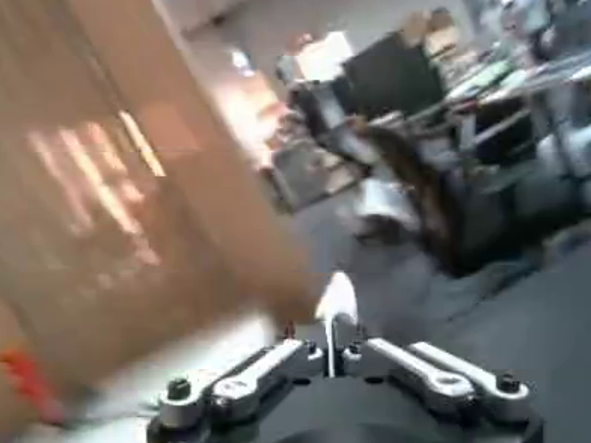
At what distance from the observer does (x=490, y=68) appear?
237.5cm

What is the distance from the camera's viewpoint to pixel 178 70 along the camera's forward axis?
39.55 inches

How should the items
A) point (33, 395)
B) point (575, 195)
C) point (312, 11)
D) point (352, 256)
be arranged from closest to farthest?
point (33, 395) < point (575, 195) < point (352, 256) < point (312, 11)

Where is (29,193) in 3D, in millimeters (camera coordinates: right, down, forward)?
(-686, -73, 1290)

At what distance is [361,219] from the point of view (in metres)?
4.32

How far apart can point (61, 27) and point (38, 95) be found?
17.9 centimetres

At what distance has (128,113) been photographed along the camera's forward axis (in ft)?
4.29

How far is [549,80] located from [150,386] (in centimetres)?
166.6

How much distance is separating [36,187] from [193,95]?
22.13 inches

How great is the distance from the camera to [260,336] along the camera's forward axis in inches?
39.12

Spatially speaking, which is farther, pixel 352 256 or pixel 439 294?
pixel 352 256

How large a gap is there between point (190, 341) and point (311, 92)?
230.2cm

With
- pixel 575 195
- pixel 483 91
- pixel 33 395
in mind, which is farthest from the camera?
pixel 483 91

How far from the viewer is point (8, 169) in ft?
4.18

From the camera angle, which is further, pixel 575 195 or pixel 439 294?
pixel 439 294

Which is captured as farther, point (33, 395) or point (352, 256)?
point (352, 256)

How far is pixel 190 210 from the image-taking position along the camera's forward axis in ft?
4.42

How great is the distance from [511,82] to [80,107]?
1.76 meters

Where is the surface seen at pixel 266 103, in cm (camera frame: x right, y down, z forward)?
(-42.4, -173.9, 728.1)

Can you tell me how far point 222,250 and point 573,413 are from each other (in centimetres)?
101.7

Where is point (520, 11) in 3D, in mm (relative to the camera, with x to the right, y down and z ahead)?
(1326, -1236, 2860)

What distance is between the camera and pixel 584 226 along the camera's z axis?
2.31 meters

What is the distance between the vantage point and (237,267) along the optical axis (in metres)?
1.33
